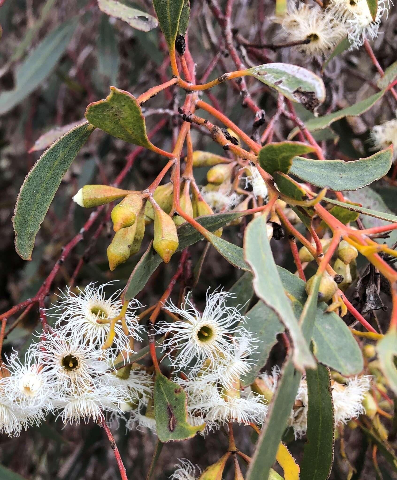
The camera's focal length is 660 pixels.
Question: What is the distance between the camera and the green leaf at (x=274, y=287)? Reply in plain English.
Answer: The camera sees the green leaf at (x=274, y=287) at a depth of 0.155 metres.

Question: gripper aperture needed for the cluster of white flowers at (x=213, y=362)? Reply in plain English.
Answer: The span of the cluster of white flowers at (x=213, y=362) from edge to edge is 0.026 metres.

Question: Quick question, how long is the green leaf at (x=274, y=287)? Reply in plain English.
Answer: The physical length of the green leaf at (x=274, y=287) comes to roughly 0.037 metres.

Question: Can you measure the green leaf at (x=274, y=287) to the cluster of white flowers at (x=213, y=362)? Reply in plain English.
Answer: A straight line from the green leaf at (x=274, y=287) to the cluster of white flowers at (x=213, y=362) would be 0.057 metres long.

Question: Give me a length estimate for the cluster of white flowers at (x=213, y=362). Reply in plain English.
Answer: The estimate for the length of the cluster of white flowers at (x=213, y=362) is 0.041 metres.

